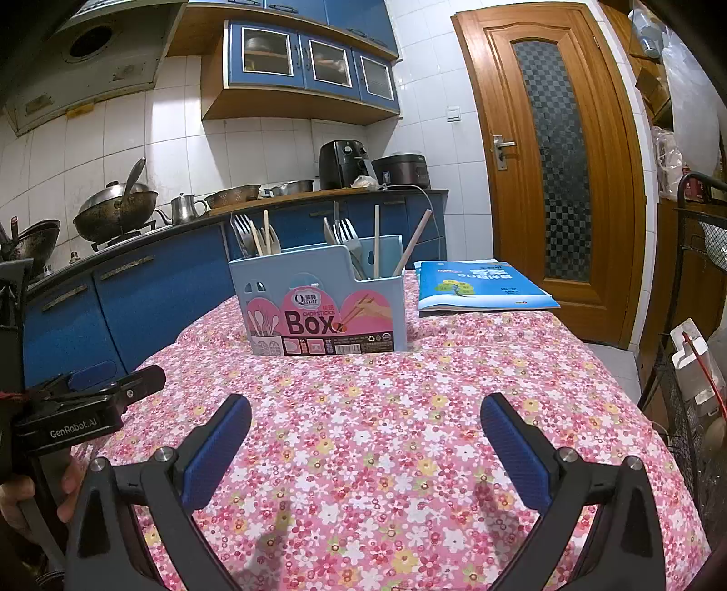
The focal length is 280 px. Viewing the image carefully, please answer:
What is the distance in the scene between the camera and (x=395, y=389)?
21.8 cm

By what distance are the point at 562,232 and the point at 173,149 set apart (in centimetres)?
180.9

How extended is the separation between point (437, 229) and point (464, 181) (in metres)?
0.326

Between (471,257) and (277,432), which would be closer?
(277,432)

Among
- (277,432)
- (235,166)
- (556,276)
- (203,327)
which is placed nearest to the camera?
(277,432)

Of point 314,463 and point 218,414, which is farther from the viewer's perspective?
point 314,463

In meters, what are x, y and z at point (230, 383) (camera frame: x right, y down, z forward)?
(-0.137, 0.068, 0.255)

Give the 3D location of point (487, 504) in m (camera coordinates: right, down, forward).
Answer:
(0.064, 0.098, 0.111)

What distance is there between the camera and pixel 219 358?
1.020ft

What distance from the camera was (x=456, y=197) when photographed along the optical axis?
4.673 ft

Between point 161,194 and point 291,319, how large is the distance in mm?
1071

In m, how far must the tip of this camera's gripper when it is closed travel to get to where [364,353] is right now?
0.158

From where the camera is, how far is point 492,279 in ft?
1.444

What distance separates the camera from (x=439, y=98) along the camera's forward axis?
1202mm

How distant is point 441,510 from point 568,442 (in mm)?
93

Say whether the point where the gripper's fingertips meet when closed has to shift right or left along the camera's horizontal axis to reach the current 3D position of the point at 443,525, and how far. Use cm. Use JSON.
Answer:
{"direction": "right", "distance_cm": 3.8}

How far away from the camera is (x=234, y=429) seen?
91 millimetres

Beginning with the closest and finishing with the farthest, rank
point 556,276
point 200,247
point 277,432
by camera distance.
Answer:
point 277,432 → point 200,247 → point 556,276

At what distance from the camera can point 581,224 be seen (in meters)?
0.976

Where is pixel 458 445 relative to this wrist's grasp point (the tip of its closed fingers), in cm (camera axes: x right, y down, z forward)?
(5.8, 4.4, 2.5)

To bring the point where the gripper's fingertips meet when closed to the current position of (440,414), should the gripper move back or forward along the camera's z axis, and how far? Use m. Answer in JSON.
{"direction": "forward", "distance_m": 0.055}

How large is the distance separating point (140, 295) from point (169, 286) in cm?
8.2

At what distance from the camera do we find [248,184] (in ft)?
3.715

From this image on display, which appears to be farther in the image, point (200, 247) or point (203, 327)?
point (200, 247)

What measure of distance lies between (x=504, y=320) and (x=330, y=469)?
0.845ft

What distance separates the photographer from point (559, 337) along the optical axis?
0.244 metres

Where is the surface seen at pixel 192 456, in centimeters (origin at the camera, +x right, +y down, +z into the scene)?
(-5.1, 4.2, 6.4)
